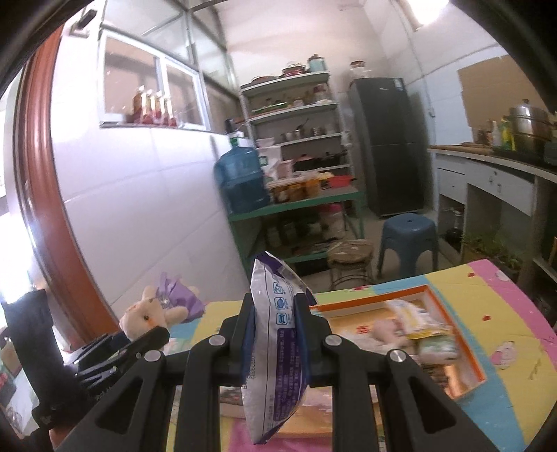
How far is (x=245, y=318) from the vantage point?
3.74 inches

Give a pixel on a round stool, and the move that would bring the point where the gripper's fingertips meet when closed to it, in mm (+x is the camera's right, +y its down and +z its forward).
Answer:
[348,264], offset (342, 66, 837)

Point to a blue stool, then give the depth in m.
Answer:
(407, 239), 0.897 m

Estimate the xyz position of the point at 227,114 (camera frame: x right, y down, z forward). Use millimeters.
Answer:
(-511, -1346, 1915)

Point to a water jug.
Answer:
[240,180]

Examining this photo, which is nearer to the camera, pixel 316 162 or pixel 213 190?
pixel 213 190

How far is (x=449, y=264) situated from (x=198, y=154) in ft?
5.63

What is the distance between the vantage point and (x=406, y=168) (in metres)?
1.81

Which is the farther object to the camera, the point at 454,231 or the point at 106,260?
the point at 454,231

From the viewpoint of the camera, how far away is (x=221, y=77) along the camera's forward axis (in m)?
1.79

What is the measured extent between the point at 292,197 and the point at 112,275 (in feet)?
3.38

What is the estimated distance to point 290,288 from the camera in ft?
0.37

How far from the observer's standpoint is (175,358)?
0.232 ft

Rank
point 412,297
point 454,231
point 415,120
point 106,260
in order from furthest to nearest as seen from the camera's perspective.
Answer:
1. point 415,120
2. point 454,231
3. point 106,260
4. point 412,297

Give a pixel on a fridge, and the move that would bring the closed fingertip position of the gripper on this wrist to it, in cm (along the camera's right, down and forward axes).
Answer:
(386,145), offset (109.3, -99.4, 161.4)

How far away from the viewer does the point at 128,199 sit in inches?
21.57

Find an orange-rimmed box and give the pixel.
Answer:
[456,334]

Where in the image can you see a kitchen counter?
(487, 166)

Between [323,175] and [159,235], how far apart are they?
4.406 feet

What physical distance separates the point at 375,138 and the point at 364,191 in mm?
754

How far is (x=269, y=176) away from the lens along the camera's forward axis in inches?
60.72

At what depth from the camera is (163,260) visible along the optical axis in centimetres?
68.6

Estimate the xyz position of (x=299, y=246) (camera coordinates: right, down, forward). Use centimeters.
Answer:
(19.2, 3.0, 170.4)
